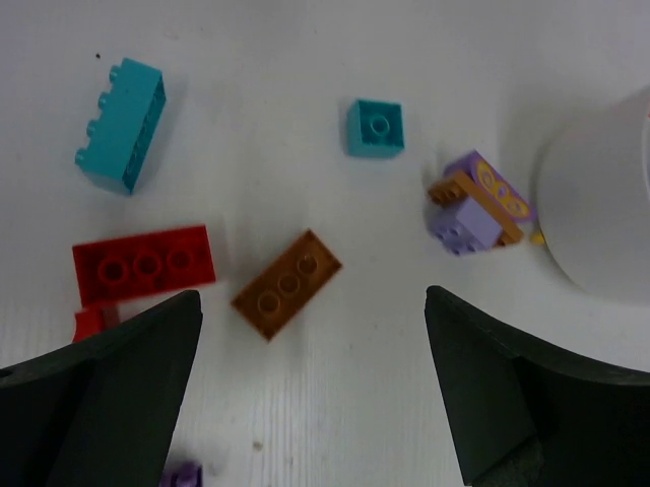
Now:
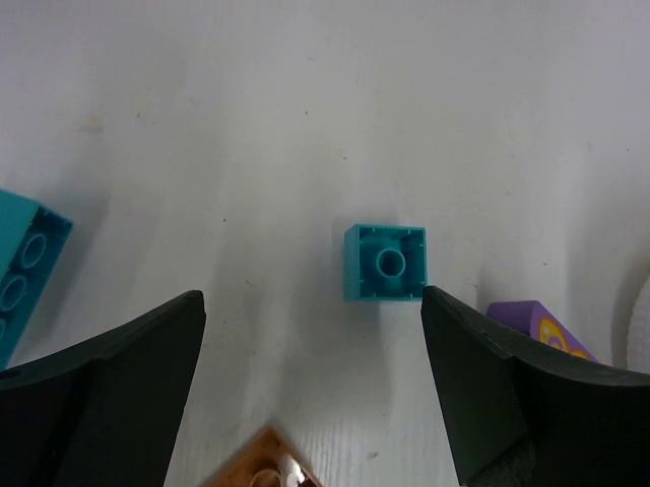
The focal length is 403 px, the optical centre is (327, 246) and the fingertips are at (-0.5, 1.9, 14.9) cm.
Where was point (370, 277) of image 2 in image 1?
[367, 132]
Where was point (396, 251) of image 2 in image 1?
[383, 118]
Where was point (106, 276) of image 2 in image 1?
[190, 136]
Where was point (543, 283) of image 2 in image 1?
[480, 140]
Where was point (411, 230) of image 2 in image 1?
[392, 104]
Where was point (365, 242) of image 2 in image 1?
[363, 110]
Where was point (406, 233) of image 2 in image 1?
[389, 107]
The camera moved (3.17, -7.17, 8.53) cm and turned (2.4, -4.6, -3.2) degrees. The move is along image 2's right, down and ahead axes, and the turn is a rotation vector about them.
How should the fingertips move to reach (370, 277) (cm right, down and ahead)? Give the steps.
Match in image 1: (367, 132)
Lens distortion: small
With the camera's turn undone = (367, 132) rotated by (-2.4, 4.6, 3.2) degrees = (405, 152)
Shift in y = 152 - 277 = -125 px
Pixels from centre = 152 - 246 = -94 px
Depth = (focal length * move down - pixels from centre * move ahead) / shift = (403 * (-7.17) - (-94) * 8.53) / (-125) = (-2889.51 - (-801.82)) / (-125) = -2087.69 / (-125) = 16.7 cm
Right of the camera = (x - centre x) * depth / focal length = (370 - 327) * 16.7 / 403 = 1.8 cm
Down from the camera = (y - centre y) * depth / focal length = (277 - 246) * 16.7 / 403 = 1.3 cm
From the fingertips = (right, down, depth) - fingertips = (1.8, 1.3, 16.7) - (-0.5, 1.9, 14.9) = (2.3, -0.6, 1.8) cm
Is that point where the fingertips would close? no
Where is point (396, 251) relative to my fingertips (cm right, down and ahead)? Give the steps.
Match in image 1: (383, 118)
Lens distortion: small
With the camera's turn undone = (383, 118) rotated by (-2.4, 4.6, 3.2) degrees = (422, 139)
Shift in y = 139 - 251 = -112 px
Pixels from centre = 139 - 246 = -107 px
Depth = (focal length * move down - pixels from centre * move ahead) / shift = (403 * (-7.17) - (-107) * 8.53) / (-112) = (-2889.51 - (-912.71)) / (-112) = -1976.8 / (-112) = 17.6 cm
Right of the camera = (x - centre x) * depth / focal length = (396 - 327) * 17.6 / 403 = 3.0 cm
Down from the camera = (y - centre y) * depth / focal length = (251 - 246) * 17.6 / 403 = 0.2 cm
From the fingertips = (right, down, depth) - fingertips = (3.0, 0.2, 17.6) - (-0.5, 1.9, 14.9) = (3.5, -1.7, 2.7) cm
Is that point where the fingertips would close? no
